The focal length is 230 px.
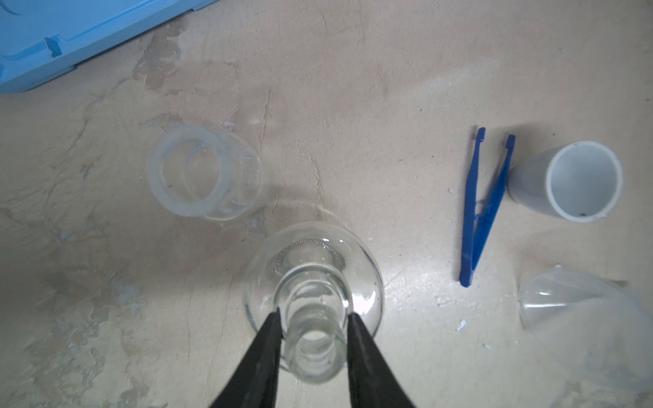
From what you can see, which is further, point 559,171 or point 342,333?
point 559,171

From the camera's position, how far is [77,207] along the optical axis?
0.17 m

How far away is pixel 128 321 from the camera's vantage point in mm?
172

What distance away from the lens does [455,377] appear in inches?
6.74

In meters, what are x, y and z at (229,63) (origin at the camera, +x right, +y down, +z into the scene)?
(-0.062, -0.093, 0.171)

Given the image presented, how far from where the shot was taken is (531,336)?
6.72 inches

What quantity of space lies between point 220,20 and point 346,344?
0.690 feet

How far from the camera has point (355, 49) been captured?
6.71 inches

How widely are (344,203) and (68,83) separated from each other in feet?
0.73

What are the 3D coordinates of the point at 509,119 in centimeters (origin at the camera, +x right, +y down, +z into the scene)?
(14.6, -5.4, 17.0)

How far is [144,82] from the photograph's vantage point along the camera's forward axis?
17.1 cm

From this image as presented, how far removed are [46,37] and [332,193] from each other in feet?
0.76

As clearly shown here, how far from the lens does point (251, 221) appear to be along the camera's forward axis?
0.17 metres

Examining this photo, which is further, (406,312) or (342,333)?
(406,312)

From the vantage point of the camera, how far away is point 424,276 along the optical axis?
17.1cm

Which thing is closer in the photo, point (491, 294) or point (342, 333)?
point (342, 333)

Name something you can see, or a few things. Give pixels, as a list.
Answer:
- flask (315, 269)

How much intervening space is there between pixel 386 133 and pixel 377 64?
4.9cm
